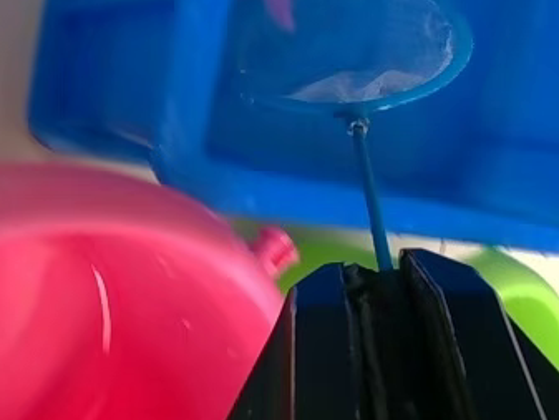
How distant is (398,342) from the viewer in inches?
2.83

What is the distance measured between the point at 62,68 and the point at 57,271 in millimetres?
53

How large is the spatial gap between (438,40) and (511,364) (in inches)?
5.23

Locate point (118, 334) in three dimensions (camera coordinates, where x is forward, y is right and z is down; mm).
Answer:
(180, -44, 34)

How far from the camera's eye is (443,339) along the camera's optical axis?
6.6cm

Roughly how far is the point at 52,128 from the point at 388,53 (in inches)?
3.51

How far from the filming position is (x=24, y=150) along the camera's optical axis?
0.175 m

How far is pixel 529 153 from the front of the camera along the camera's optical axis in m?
0.249

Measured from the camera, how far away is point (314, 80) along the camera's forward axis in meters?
0.169

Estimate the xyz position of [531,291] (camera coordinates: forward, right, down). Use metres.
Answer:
(0.235, 0.094, 0.030)

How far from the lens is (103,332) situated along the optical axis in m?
0.182

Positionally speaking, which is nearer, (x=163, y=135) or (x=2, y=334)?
(x=163, y=135)

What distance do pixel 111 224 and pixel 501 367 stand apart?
7.2 cm

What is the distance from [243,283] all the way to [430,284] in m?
0.065

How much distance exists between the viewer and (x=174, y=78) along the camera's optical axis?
0.411 feet

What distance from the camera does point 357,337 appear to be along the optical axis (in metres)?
0.069

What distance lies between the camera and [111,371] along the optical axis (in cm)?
18.2

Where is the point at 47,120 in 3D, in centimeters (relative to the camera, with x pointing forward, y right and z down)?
(17.4, -5.9, -2.3)
